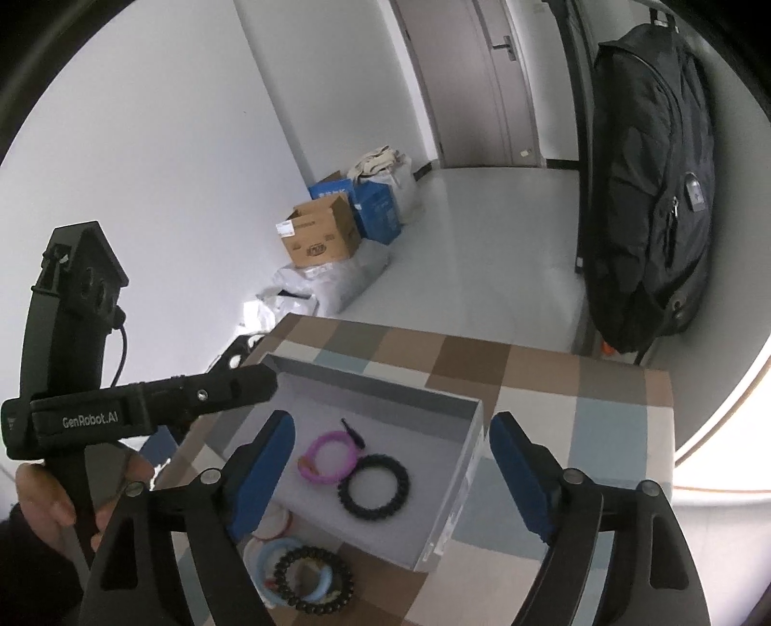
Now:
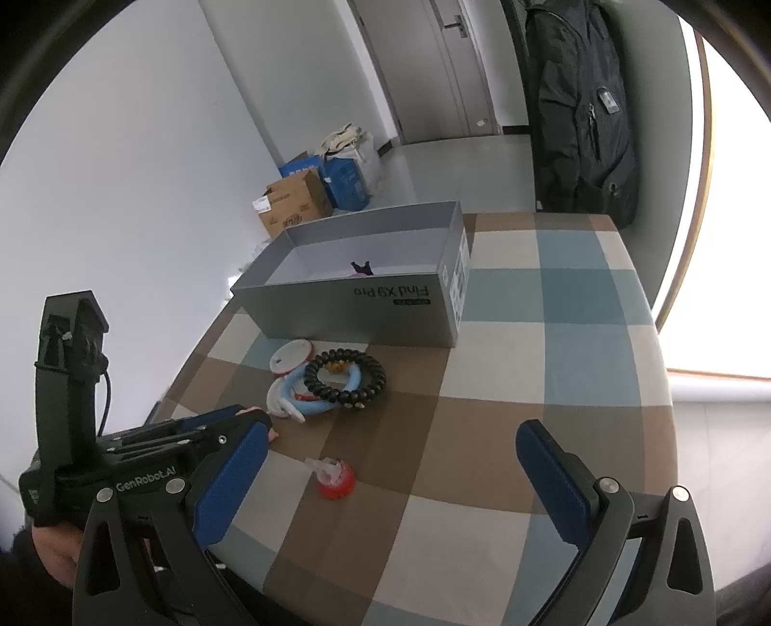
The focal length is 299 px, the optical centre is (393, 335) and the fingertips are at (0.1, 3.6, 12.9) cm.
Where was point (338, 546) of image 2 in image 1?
out of view
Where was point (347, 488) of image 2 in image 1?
out of view
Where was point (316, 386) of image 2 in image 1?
[281, 586]
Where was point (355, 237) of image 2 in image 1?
[356, 393]
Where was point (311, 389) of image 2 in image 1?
[276, 584]
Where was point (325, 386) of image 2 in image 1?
[289, 590]
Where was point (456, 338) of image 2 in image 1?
[438, 565]
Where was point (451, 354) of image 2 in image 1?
[430, 576]
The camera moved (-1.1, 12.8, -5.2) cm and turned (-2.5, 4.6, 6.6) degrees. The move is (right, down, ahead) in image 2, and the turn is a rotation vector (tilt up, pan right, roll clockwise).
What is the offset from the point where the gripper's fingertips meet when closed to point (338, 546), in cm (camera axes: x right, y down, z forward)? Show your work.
In image 1: out of view, so can't triangulate
Estimated depth ≈ 13.0 cm
Right of the camera ≈ -3.0 cm
Down from the camera ≈ 11.5 cm
Offset = (right, down, depth) - fingertips = (-3.0, 11.5, 13.0) - (0.1, 3.6, 12.9) = (-3.1, 7.9, 0.1) cm
Between the fingers? no
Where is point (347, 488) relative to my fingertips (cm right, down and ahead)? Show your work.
In image 1: out of view, so can't triangulate
Estimated depth ≈ 15.0 cm
Right of the camera ≈ -2.6 cm
Down from the camera ≈ 8.6 cm
Offset = (right, down, depth) - fingertips = (-2.6, 8.6, 15.0) - (0.1, 3.6, 12.9) = (-2.7, 5.0, 2.1) cm
Between the fingers? no
